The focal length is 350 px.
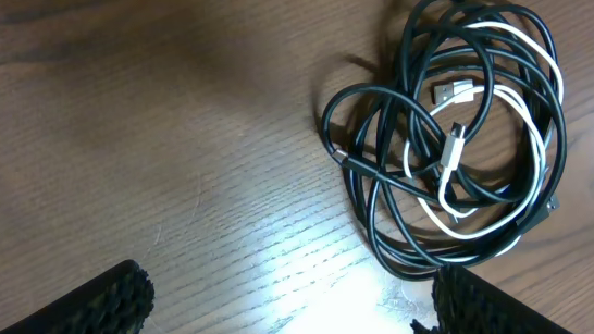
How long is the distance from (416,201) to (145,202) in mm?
166

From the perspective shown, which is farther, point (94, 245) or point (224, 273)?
point (224, 273)

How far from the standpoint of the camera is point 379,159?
0.199 meters

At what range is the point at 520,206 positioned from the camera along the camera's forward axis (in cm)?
23.0

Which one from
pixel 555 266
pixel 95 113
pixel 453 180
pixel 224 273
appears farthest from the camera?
pixel 555 266

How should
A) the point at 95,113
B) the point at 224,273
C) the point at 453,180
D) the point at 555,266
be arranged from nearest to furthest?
the point at 95,113 < the point at 224,273 < the point at 453,180 < the point at 555,266

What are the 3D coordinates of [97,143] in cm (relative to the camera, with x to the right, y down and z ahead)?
(-10.3, -1.2, 17.9)

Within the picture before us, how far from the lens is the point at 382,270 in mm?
234

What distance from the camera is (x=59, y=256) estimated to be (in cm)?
18.3

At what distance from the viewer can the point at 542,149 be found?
0.231 metres

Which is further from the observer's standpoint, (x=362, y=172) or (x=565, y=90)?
(x=565, y=90)

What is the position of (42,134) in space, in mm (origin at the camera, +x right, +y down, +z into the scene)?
(-126, -16, 172)

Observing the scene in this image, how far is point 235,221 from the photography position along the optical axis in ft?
0.670

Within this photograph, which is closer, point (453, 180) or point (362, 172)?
point (362, 172)

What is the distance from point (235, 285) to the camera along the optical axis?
0.690 ft

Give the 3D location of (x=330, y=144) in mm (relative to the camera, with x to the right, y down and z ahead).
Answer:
(19, -13, 204)

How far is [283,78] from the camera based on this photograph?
198 mm

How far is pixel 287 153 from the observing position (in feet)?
0.674

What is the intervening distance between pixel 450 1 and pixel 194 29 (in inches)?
6.11

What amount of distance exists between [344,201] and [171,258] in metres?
0.106

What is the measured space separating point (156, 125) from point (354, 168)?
4.22 inches

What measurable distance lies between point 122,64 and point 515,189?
0.250 meters

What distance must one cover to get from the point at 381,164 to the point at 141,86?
134mm
